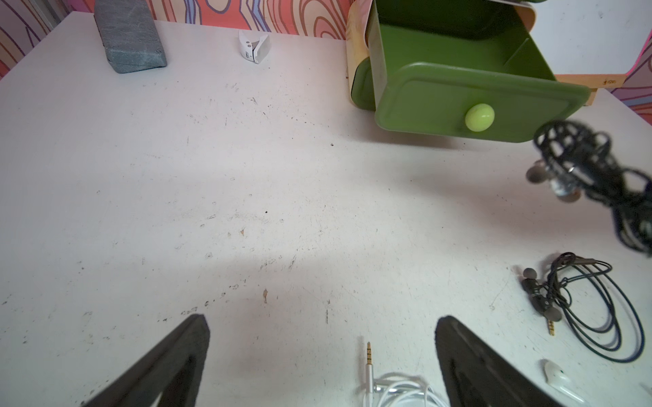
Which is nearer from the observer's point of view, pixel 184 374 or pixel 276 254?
pixel 184 374

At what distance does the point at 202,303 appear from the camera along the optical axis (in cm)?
18.8

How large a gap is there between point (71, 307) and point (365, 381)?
23.3cm

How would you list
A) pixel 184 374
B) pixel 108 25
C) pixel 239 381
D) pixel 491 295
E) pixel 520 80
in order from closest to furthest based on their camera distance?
1. pixel 184 374
2. pixel 239 381
3. pixel 520 80
4. pixel 491 295
5. pixel 108 25

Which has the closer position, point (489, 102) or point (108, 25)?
point (489, 102)

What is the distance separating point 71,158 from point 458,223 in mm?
433

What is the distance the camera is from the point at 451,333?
0.282 ft

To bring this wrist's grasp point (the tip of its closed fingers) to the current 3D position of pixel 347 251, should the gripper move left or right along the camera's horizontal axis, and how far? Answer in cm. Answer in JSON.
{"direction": "right", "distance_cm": 2.0}

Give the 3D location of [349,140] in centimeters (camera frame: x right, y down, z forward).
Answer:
(3.2, -7.7, 31.9)

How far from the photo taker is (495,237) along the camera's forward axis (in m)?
0.267

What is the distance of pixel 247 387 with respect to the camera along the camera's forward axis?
0.164m

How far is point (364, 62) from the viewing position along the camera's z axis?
0.966ft

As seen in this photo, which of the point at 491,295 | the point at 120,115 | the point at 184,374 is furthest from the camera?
the point at 120,115

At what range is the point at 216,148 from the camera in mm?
277

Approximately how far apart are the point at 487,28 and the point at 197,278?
0.468 metres

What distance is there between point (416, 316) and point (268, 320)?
5.17 inches

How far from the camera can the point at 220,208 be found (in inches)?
9.29

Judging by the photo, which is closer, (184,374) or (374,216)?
(184,374)

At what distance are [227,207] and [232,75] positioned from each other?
231 mm

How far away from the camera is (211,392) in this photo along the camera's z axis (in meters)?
0.160

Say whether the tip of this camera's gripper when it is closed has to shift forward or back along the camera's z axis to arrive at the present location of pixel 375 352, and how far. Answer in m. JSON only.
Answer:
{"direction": "forward", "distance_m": 0.092}

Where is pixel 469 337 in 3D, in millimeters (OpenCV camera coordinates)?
(49, 45, 79)

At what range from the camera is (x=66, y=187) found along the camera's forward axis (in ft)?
0.734

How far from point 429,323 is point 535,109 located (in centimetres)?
21.7

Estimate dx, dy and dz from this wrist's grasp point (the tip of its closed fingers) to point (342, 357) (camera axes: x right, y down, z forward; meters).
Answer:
(0.012, 0.068, 0.087)

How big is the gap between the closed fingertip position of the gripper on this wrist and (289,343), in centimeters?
10.9

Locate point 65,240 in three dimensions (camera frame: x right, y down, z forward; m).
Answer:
(-0.229, 0.034, 0.198)
